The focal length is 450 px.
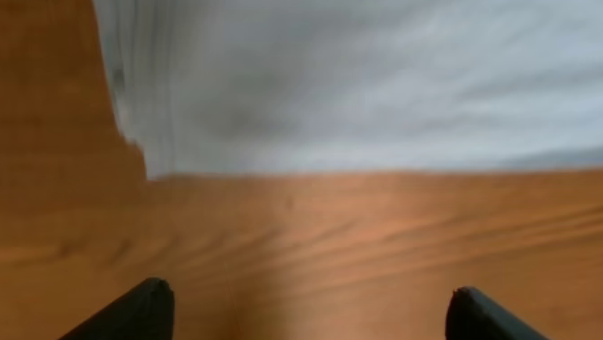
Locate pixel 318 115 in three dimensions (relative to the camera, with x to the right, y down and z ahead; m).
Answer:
(0.009, -0.030, 0.243)

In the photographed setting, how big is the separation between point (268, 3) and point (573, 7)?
0.153 meters

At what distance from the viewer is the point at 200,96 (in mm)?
234

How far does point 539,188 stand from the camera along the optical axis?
28.1 cm

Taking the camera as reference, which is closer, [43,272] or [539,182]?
[539,182]

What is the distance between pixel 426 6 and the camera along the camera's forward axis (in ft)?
0.694

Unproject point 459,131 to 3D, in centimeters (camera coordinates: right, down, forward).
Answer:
(9.0, -2.2, 25.4)

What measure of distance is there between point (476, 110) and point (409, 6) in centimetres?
7.3

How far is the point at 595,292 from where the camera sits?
33.9 centimetres

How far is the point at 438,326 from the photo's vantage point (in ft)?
1.156

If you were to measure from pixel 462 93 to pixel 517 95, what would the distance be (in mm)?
32

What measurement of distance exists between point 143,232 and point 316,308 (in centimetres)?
13.5

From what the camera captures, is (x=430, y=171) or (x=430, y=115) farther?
(x=430, y=171)

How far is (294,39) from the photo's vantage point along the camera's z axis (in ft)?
0.711

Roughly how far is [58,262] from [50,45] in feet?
0.487

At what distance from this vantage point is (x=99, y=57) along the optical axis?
22.2 cm

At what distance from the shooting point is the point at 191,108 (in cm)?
23.8

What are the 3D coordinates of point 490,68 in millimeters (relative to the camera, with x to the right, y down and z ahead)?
(100, -54, 233)

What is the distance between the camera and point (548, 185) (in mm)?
280

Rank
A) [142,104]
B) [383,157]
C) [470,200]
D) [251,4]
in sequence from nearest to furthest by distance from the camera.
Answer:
[251,4]
[142,104]
[383,157]
[470,200]

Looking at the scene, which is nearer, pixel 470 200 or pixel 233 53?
pixel 233 53

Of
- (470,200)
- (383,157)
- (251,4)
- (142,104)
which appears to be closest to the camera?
(251,4)
